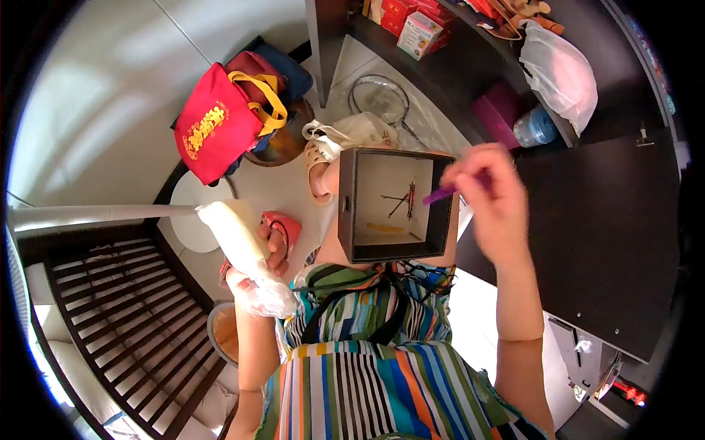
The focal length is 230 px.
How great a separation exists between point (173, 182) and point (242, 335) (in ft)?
2.75

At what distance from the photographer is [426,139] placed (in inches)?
31.44

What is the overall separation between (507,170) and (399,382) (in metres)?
0.25

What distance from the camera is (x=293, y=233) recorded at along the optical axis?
0.74 metres

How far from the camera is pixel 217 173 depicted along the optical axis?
48.8 centimetres

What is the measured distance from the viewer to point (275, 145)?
64.8cm

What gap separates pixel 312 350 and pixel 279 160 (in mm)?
657

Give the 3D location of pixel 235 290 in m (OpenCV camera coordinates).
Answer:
(-0.143, 0.087, 0.244)

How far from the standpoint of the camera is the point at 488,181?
0.17m

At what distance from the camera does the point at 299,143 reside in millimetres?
746

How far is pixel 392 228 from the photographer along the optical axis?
373 mm

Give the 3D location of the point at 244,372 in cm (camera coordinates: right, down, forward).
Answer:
(-16.7, 23.9, 26.5)

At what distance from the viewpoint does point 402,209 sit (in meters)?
0.37

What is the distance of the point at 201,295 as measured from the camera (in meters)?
0.74

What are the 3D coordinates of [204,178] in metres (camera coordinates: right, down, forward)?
(-0.386, -0.108, 0.498)
